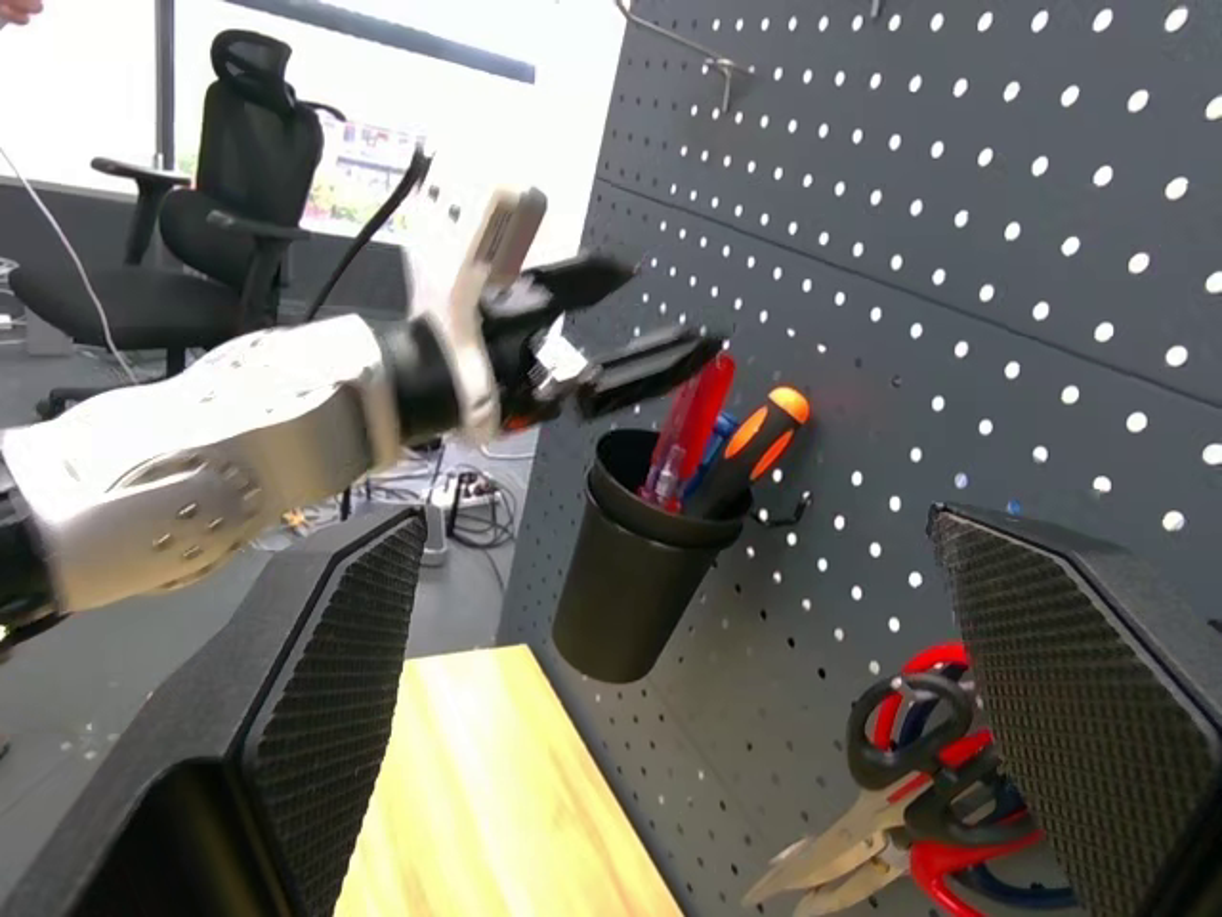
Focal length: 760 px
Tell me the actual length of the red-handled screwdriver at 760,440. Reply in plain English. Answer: Maybe 7.8 cm.
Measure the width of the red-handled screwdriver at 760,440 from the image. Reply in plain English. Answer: About 2.4 cm, judging by the image.
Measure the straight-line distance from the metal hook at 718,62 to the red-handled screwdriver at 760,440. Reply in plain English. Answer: It comes to 23.4 cm.
